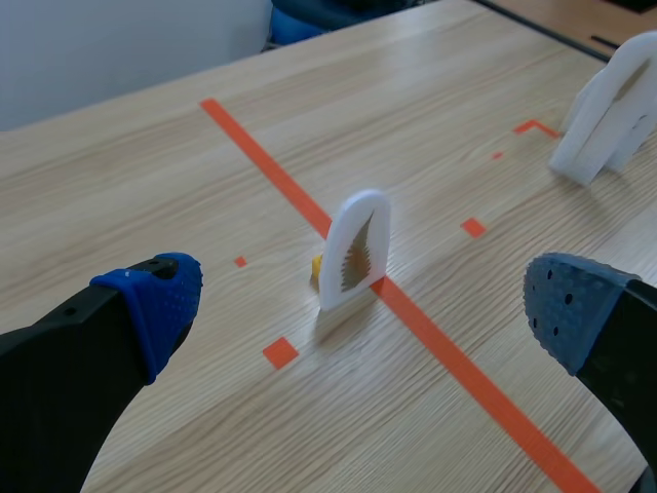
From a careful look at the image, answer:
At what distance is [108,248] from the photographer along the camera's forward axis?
13.63 inches

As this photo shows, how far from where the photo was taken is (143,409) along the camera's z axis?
0.268 meters

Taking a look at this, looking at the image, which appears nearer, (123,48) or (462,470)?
(462,470)

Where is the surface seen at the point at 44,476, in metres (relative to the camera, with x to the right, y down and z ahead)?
(-0.047, 0.036, 0.065)

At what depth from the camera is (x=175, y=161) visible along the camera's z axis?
417 mm

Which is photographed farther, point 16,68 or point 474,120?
point 16,68

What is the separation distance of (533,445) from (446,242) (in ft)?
0.575

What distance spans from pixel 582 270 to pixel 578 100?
0.450m

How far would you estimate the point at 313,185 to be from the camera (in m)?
0.407

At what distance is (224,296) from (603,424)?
291 mm

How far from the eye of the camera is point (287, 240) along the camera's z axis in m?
0.362

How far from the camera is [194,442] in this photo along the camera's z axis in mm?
258

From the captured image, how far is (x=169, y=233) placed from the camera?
359 millimetres

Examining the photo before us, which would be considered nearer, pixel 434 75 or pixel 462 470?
pixel 462 470

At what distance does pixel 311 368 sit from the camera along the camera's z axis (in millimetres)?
292

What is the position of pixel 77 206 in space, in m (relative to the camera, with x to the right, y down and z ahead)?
(-0.237, -0.045, 0.373)

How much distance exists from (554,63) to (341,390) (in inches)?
23.13
